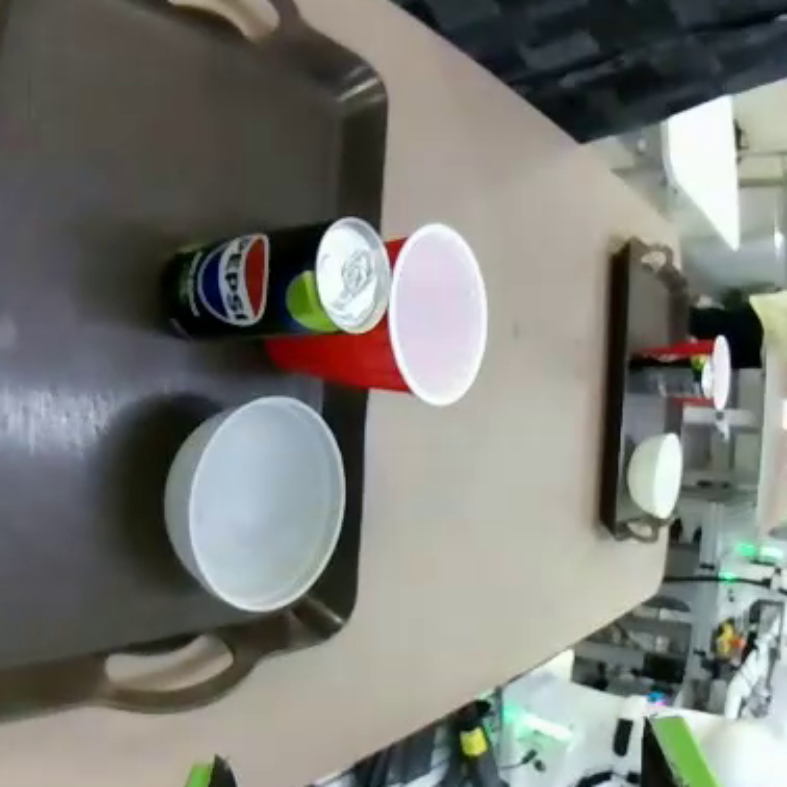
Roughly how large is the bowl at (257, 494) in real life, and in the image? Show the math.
Physical size ≈ 11.5 cm
Edges: (255, 400), (255, 611)
Size in pixels = 611 - 400 = 211 px
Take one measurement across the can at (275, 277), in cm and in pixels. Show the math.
Physical size ≈ 4.9 cm
Edges: (268, 233), (285, 335)
Size in pixels = √((285 - 268)² + (335 - 233)²) = 103 px
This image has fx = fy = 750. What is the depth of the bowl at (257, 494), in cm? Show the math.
Depth = focal length · physical size / size in pixels = 750 · 11.5 / 211 = 40.9 cm
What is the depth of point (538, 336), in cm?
76.3
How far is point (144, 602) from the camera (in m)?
0.399
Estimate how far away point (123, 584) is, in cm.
38.5
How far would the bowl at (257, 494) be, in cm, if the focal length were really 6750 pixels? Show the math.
Depth = focal length · physical size / size in pixels = 6750 · 11.5 / 211 = 367.9 cm
